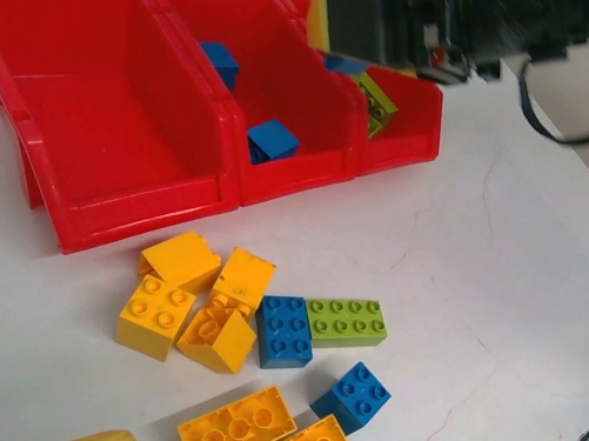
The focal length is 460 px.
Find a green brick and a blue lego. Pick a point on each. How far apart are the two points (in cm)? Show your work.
Green brick: pixel (341, 322), depth ≈ 34.0 cm
Blue lego: pixel (354, 400), depth ≈ 29.5 cm
Gap across the image ≈ 4.7 cm
Depth gap = 34.0 − 29.5 = 4.5 cm
Straight-line distance = √(gap across the image² + depth gap²) = √(4.7² + 4.5²) = 6.5 cm
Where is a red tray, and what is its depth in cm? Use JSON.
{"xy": [129, 124], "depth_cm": 36.4}
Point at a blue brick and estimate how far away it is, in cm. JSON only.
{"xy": [226, 61], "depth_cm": 40.7}
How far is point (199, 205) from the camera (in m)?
0.320
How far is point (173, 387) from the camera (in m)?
0.283
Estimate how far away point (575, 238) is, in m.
0.599
